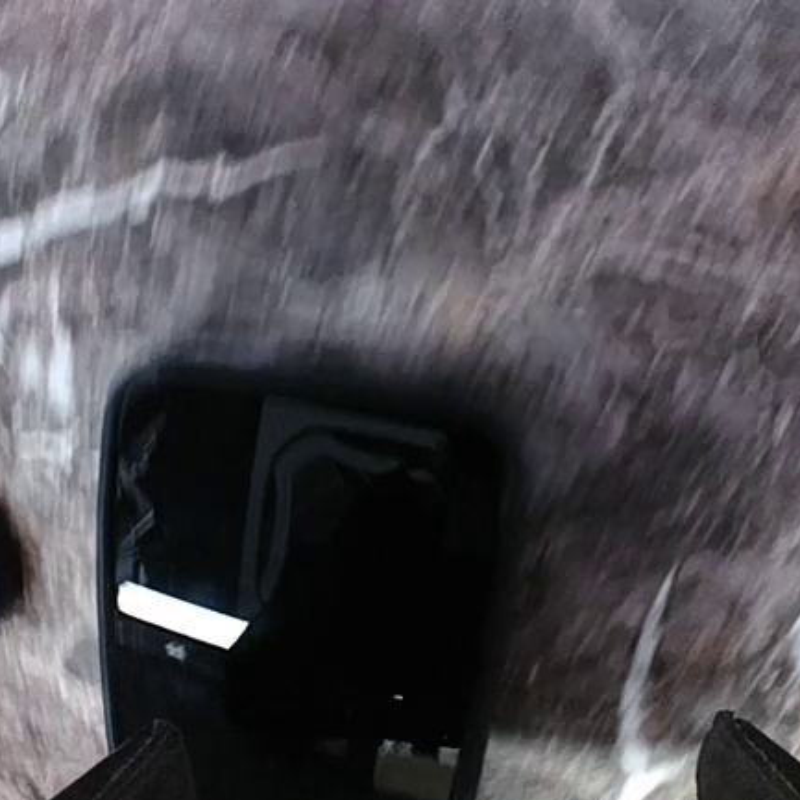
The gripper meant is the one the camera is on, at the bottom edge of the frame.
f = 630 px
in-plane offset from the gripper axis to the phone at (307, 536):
2.4 cm to the left; 2.8 cm up.
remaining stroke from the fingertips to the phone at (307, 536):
2.6 cm.
